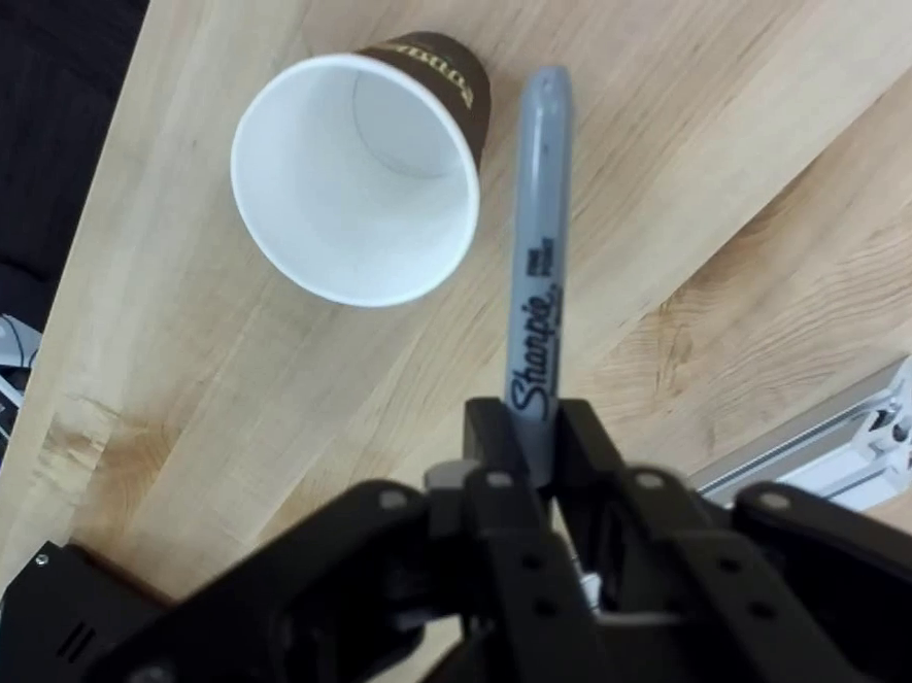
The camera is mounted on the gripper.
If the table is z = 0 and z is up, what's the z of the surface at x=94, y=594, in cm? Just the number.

3.5

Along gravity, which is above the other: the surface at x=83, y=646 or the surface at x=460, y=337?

surface at x=83, y=646

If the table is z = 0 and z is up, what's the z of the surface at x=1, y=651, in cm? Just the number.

9.9

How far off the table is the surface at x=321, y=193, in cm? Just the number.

7.3

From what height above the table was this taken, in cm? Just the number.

34.2

